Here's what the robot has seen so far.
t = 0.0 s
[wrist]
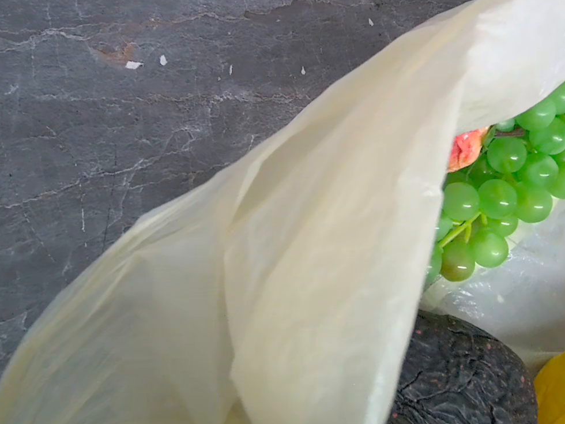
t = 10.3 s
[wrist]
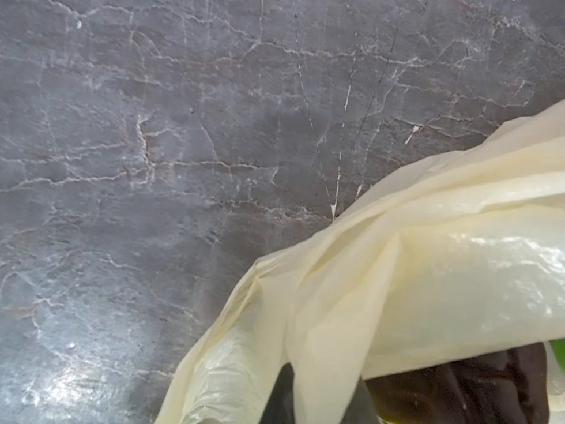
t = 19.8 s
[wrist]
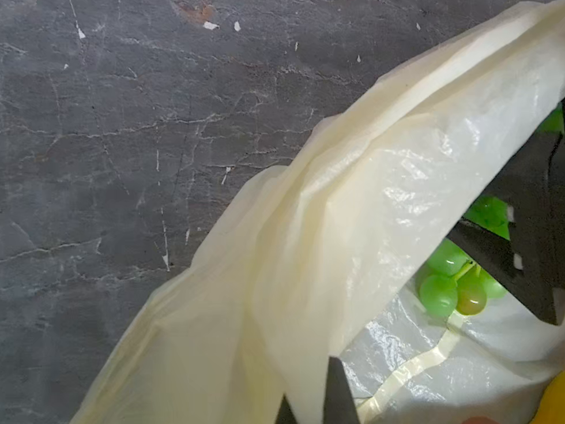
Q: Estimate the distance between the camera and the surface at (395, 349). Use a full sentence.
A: The camera is separated from the surface at (395, 349) by 0.190 m.
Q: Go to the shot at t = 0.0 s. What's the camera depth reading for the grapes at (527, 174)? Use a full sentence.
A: The distance from the camera to the grapes at (527, 174) is 0.183 m.
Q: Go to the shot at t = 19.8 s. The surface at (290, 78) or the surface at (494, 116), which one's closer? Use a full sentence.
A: Of the surface at (290, 78) and the surface at (494, 116), the one nearer the lens is the surface at (494, 116).
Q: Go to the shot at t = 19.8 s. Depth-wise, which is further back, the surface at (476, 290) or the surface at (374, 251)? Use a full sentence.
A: Between the surface at (374, 251) and the surface at (476, 290), the one that lies farther from the camera is the surface at (476, 290).
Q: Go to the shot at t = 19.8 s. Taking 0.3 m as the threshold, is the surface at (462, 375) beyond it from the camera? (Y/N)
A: N.
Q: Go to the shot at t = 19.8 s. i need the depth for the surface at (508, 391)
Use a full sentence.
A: The surface at (508, 391) appears at a camera distance of 0.201 m.
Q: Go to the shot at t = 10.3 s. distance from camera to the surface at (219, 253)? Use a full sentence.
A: The surface at (219, 253) lies at roughly 0.145 m from the camera.
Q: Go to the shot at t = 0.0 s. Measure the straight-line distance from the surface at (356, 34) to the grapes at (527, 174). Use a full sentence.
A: The grapes at (527, 174) lie at a distance from the surface at (356, 34) of about 0.120 m.
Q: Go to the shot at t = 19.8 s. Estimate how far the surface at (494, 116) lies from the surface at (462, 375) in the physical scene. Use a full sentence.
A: From the surface at (462, 375) to the surface at (494, 116) it is 0.145 m.
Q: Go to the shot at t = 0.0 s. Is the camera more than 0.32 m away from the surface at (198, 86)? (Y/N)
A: N.
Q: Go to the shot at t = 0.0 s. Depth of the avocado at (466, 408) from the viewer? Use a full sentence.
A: In camera coordinates, the avocado at (466, 408) has a depth of 0.136 m.
